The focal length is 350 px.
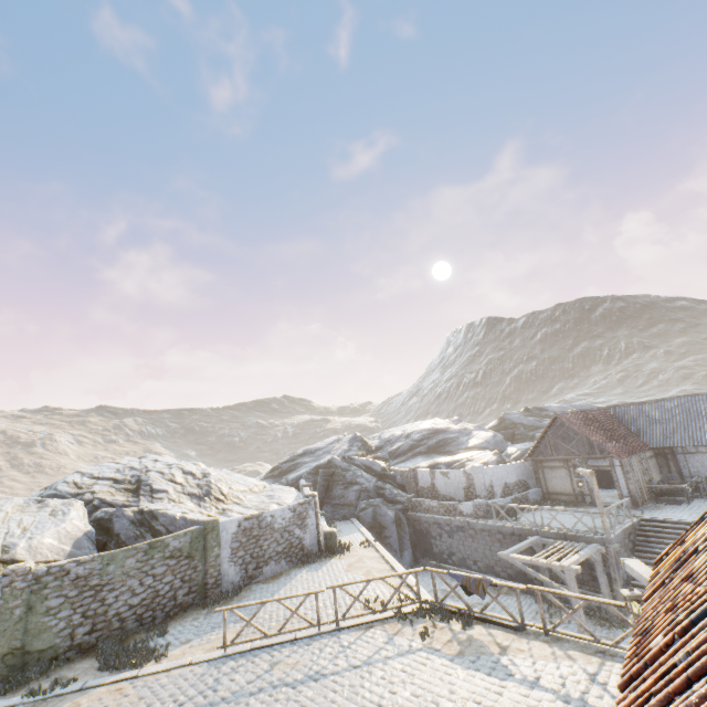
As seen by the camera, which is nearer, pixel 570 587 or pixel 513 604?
pixel 570 587

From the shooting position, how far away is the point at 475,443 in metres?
37.8

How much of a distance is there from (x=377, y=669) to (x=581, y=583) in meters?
13.6

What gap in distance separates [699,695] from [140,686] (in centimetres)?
1303

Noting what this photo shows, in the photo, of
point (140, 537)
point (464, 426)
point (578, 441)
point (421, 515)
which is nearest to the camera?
point (140, 537)

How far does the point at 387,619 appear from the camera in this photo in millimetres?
11734

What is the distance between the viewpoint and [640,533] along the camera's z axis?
1823cm

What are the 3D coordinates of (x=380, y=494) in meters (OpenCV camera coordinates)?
(2.18, 11.36, 28.50)

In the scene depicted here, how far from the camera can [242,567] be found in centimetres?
1634

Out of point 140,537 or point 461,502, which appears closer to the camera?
point 140,537

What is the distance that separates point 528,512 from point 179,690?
69.0 feet

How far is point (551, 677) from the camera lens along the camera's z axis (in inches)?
322

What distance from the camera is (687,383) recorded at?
66750mm

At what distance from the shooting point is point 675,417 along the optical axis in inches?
939

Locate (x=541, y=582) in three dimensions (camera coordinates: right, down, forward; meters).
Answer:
(9.97, 12.14, 18.72)

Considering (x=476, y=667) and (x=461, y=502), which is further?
(x=461, y=502)

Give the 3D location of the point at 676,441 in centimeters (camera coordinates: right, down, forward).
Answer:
(2088, 568, 2284)

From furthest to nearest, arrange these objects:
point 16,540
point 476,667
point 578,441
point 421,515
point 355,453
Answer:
point 355,453 > point 421,515 > point 578,441 > point 16,540 > point 476,667

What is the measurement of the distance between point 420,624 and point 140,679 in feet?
27.2

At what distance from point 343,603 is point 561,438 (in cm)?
1832

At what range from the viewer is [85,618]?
12234 mm

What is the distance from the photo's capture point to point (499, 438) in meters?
39.3

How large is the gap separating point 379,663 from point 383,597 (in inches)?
158
